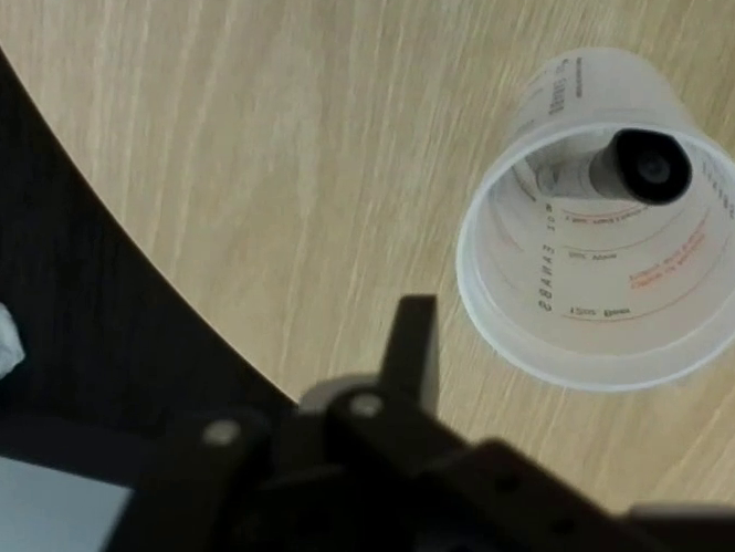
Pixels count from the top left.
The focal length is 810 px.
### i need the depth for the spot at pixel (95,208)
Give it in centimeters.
132.8 centimeters.

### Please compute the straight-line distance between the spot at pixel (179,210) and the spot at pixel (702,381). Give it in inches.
10.2 inches.

